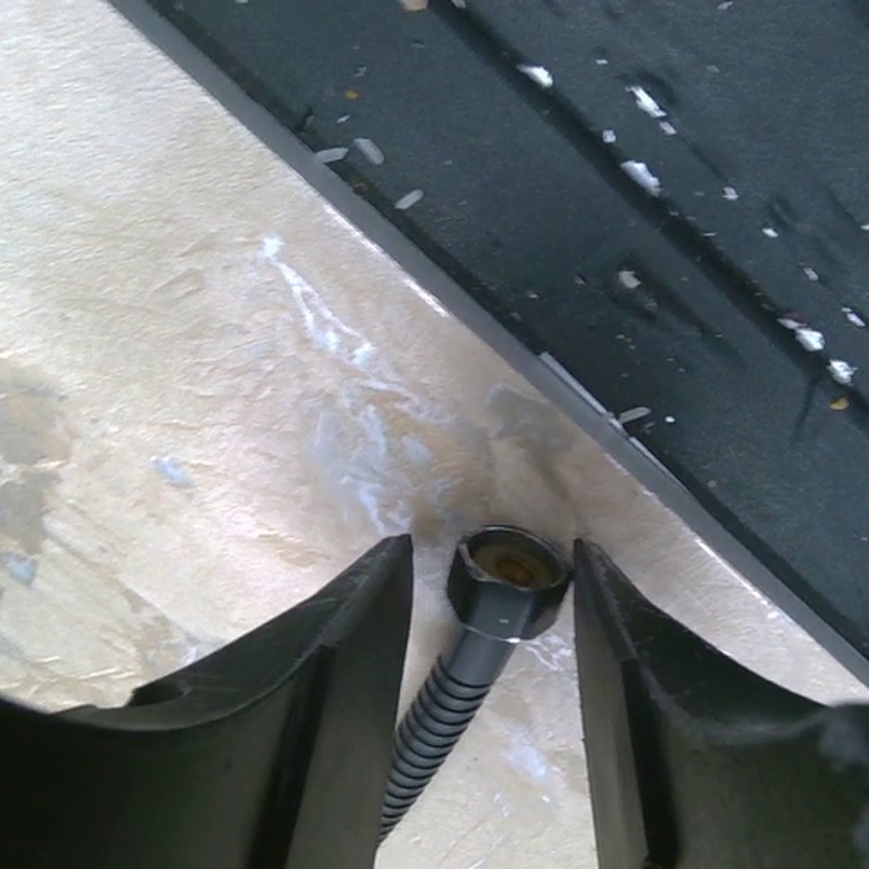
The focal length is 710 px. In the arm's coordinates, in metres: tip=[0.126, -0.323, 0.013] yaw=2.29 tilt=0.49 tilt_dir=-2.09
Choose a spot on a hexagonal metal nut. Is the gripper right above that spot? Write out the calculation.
Hexagonal metal nut: at (509, 578)
Going straight down, the gripper lands at: (492, 556)
Offset right in the picture ≈ 0.006 m
Offset up in the picture ≈ 0.002 m
Picture right, in the arm's axes = (cos(yaw), sin(yaw)) = (cos(2.29), sin(2.29)) = (-0.659, 0.752)
Picture up, in the arm's axes = (-sin(yaw), cos(yaw)) = (-0.752, -0.659)
Move = offset right × picture right + offset up × picture up = 0.006 × (-0.659, 0.752) + 0.002 × (-0.752, -0.659) = (-0.005, 0.003) m
Target = tip + move = (0.126, -0.323) + (-0.005, 0.003) = (0.121, -0.320) m
Distance to move = √((-0.005)² + 0.003²) = 0.006 m
Lined up (within 0.02 m)? 0.006 < 0.02, so yes
